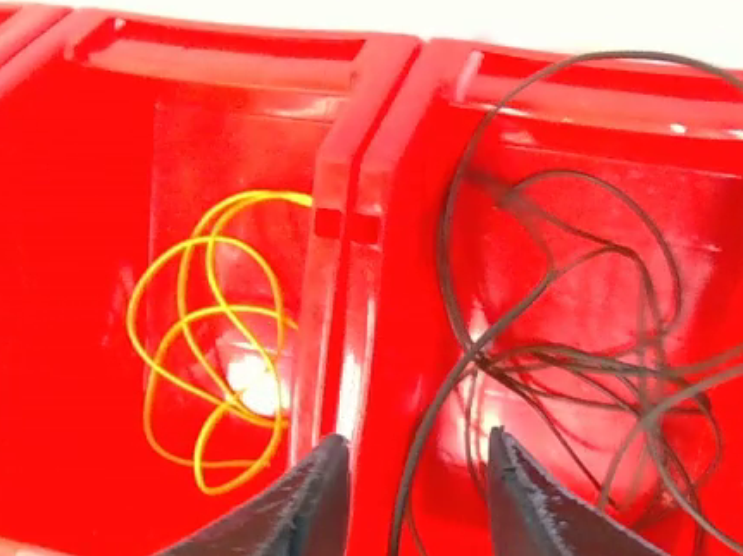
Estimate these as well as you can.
**Question:** To push the red plastic bin located at (128, 121) out of the shot without it ever being centred, should the camera turn left or right? Answer in JSON.
**Answer:** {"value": "right"}

**Question:** Would lifting the red plastic bin located at (128, 121) straight up in the picture leave it on the right side of the image? Answer in JSON.
**Answer:** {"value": "no"}

